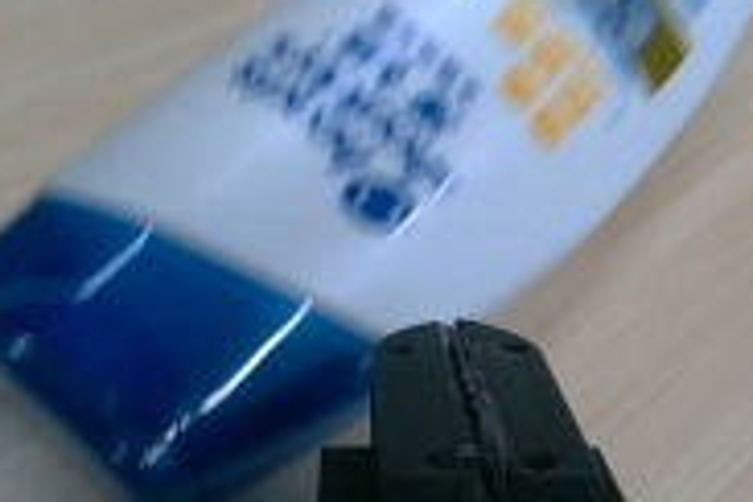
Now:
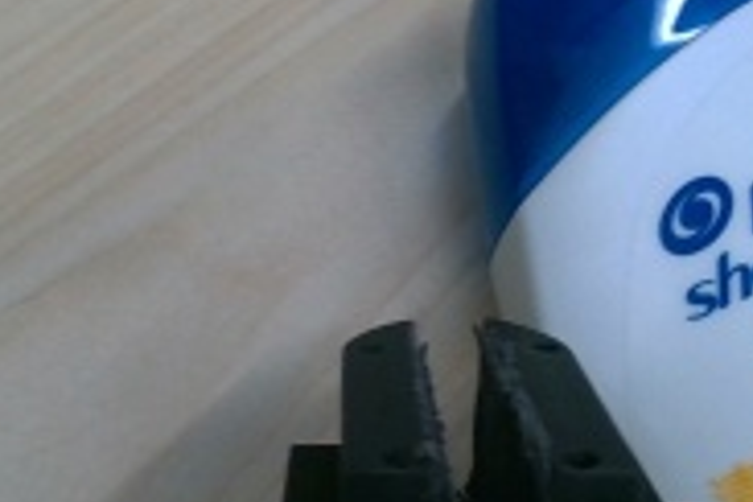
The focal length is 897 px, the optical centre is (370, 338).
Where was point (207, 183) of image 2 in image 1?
out of view
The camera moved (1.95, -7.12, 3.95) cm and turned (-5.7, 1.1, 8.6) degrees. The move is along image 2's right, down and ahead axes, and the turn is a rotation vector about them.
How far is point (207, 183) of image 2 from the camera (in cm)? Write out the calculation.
Same point in image 1: out of view, so can't triangulate
Depth by eye: about 13.5 cm
